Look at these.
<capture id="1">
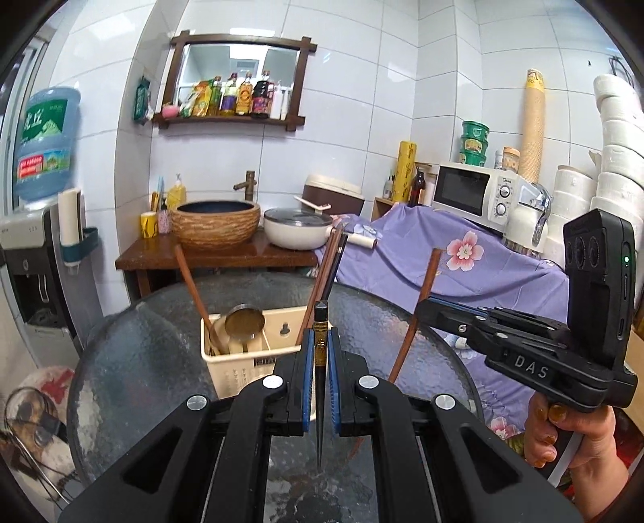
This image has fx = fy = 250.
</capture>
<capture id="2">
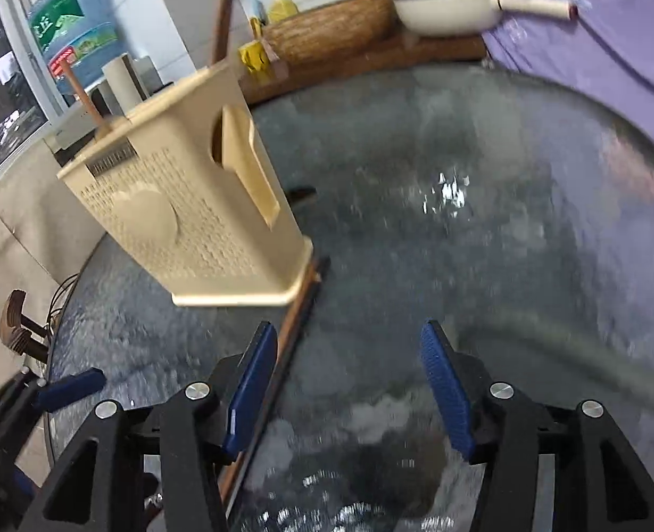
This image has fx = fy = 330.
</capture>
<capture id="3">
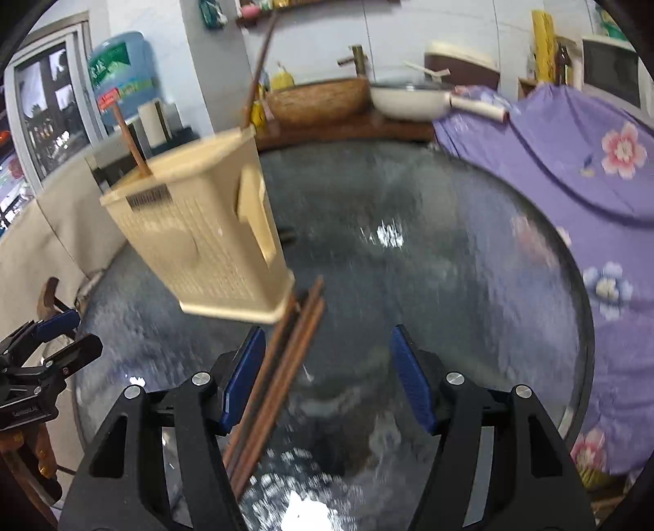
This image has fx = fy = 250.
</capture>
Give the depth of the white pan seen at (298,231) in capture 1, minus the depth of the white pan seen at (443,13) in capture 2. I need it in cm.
37.7cm
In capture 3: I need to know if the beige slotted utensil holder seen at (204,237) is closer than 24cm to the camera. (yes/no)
yes
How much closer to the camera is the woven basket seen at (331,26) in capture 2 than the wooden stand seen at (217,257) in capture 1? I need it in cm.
18.6cm
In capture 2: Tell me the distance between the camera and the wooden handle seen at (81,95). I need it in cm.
18.5cm
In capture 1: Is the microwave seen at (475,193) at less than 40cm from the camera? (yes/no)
no
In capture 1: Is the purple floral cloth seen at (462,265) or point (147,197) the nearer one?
the purple floral cloth seen at (462,265)
